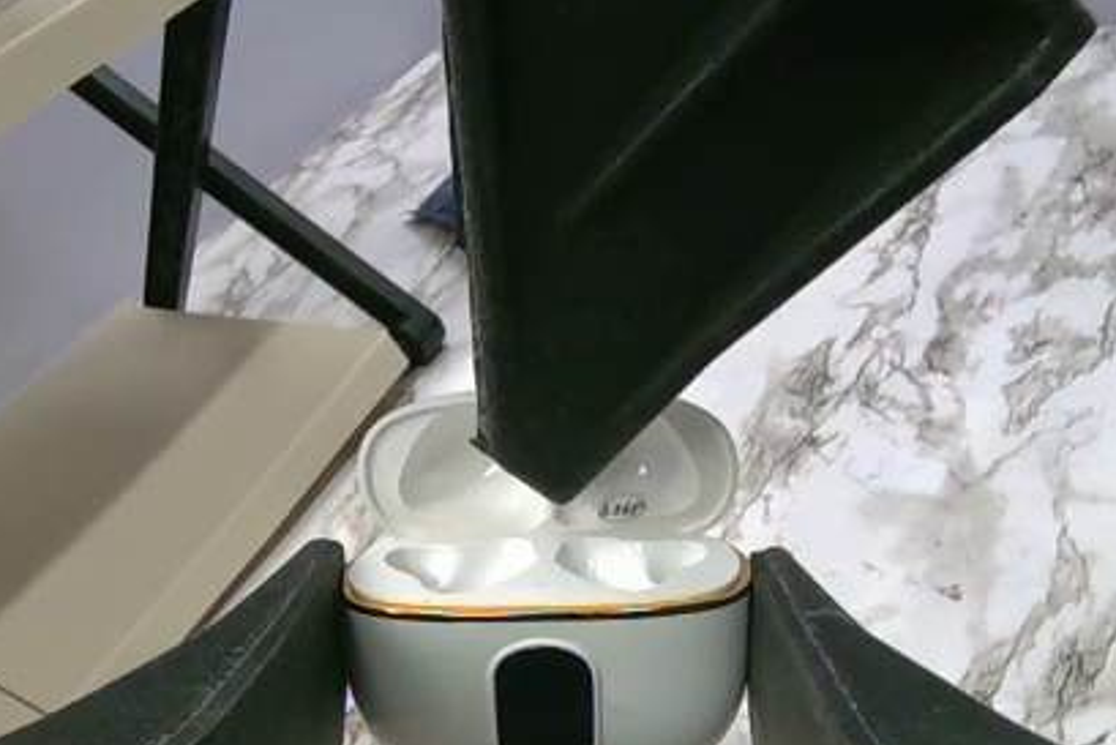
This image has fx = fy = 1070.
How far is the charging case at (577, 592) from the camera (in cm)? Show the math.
Physical size ≈ 5.0 cm
Edge pixels: (345, 584), (745, 599)
Size in pixels = √((745 - 345)² + (599 - 584)²) = 400 px
Depth = focal length × physical size / size in pixels = 1070 × 5.0 / 400 = 13.4 cm
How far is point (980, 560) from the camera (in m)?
0.378
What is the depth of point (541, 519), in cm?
15.1
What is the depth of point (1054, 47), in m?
0.100
